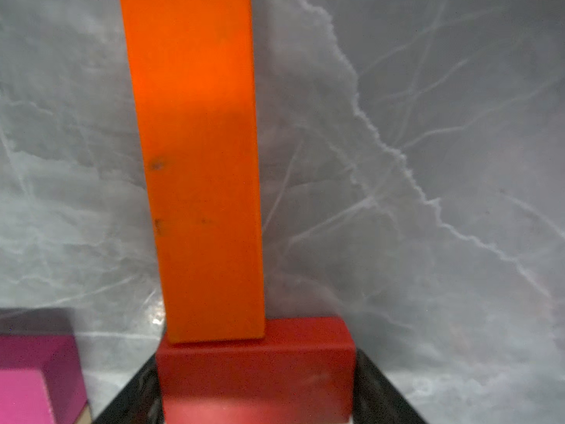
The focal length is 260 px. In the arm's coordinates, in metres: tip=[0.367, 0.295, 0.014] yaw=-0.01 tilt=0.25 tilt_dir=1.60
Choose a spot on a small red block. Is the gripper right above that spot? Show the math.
Small red block: at (255, 375)
Where the gripper would land: (247, 365)
Offset right in the picture ≈ 0.003 m
Offset up in the picture ≈ 0.008 m, ignoring height (the point only appears below the landing spot because of the viewpoint)
Picture right, in the arm's axes = (cos(yaw), sin(yaw)) = (cos(-0.01), sin(-0.01)) = (1.000, -0.010)
Picture up, in the arm's axes = (-sin(yaw), cos(yaw)) = (0.010, 1.000)
Move = offset right × picture right + offset up × picture up = 0.003 × (1.000, -0.010) + 0.008 × (0.010, 1.000) = (0.003, 0.008) m
Goal = tip + move = (0.367, 0.295) + (0.003, 0.008) = (0.370, 0.303) m
Distance to move = √(0.003² + 0.008²) = 0.009 m
Lined up (within 0.02 m)? 0.009 < 0.02, so yes
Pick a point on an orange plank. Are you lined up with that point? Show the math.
Orange plank: at (200, 169)
Where the gripper would land: (247, 365)
Offset right in the picture ≈ -0.012 m
Offset up in the picture ≈ 0.066 m
Picture right, in the arm's axes = (cos(yaw), sin(yaw)) = (cos(-0.01), sin(-0.01)) = (1.000, -0.010)
Picture up, in the arm's axes = (-sin(yaw), cos(yaw)) = (0.010, 1.000)
Move = offset right × picture right + offset up × picture up = -0.012 × (1.000, -0.010) + 0.066 × (0.010, 1.000) = (-0.011, 0.066) m
Goal = tip + move = (0.367, 0.295) + (-0.011, 0.066) = (0.356, 0.361) m
Distance to move = √((-0.011)² + 0.066²) = 0.067 m
Lined up (within 0.02 m)? 0.067 ≥ 0.02, so no
